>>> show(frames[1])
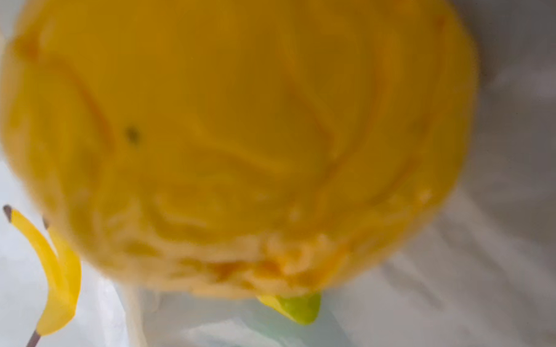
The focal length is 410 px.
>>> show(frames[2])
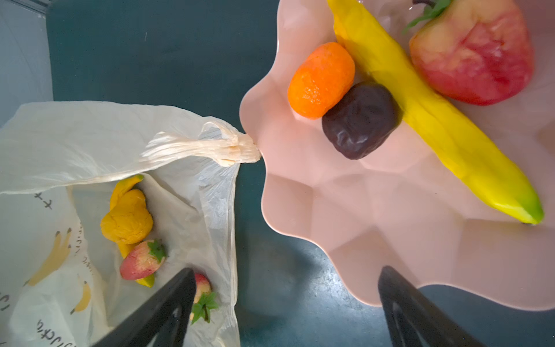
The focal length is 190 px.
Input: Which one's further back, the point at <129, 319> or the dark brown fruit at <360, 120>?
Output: The dark brown fruit at <360, 120>.
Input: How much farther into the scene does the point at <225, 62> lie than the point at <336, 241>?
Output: 9.9 cm.
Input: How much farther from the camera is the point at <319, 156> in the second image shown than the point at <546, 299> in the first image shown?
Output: 12.8 cm.
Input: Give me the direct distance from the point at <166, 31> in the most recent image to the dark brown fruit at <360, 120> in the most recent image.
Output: 34.6 cm.
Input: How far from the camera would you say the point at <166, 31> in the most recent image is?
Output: 31.6 cm.
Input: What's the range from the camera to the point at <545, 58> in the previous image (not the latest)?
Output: 5.8 cm.
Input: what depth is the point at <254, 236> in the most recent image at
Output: 26.6 cm.
